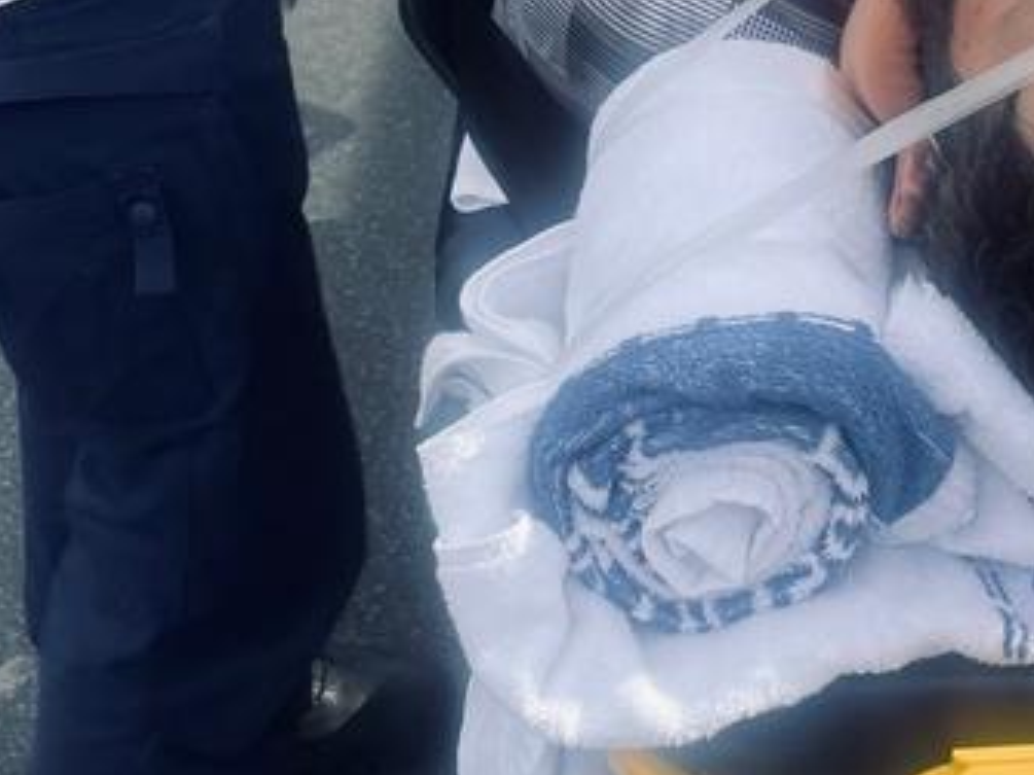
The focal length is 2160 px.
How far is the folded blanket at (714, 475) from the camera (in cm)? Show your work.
Endpoints: (527, 464), (953, 464)
Physical size ≈ 20.3 cm
Apparent size = 953 - 527 = 426 px
Distance from the camera = focal length * physical size / apparent size = 2160 * 20.3 / 426 = 102.9 cm
